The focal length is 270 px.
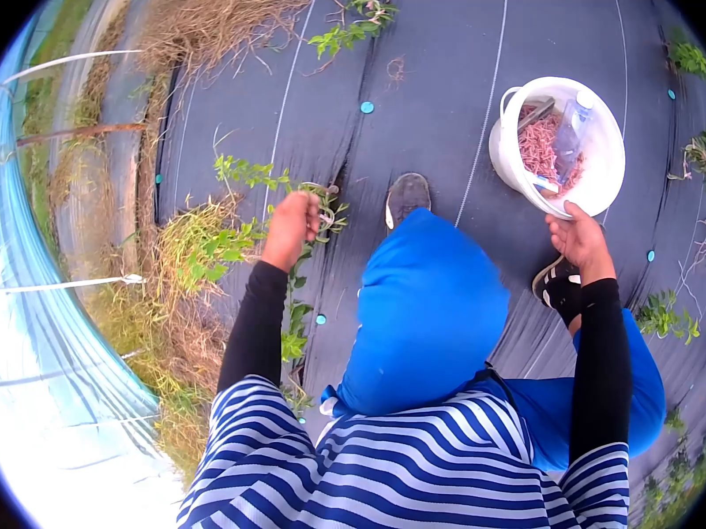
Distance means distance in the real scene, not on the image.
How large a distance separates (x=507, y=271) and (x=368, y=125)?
499 millimetres

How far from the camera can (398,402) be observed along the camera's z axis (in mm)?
290

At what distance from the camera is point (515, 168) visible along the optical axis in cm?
36.4

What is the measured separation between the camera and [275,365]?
14.53 inches

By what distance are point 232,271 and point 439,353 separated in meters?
0.739

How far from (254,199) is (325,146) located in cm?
23.7

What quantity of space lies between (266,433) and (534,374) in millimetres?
749

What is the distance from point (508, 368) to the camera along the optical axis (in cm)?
65.7

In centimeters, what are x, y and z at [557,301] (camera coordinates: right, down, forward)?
(46.5, 8.2, 48.4)

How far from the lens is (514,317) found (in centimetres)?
63.3

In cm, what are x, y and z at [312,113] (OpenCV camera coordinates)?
(-9.8, -36.7, 57.8)

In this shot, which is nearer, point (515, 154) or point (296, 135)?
point (515, 154)

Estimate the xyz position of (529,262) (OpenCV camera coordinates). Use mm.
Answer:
(446, -8, 584)

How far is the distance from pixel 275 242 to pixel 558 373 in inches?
31.92

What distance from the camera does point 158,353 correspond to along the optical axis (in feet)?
3.198

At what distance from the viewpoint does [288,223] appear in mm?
375

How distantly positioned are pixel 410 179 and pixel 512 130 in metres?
0.274

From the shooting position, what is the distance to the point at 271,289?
36.3cm

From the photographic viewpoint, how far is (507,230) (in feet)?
1.921
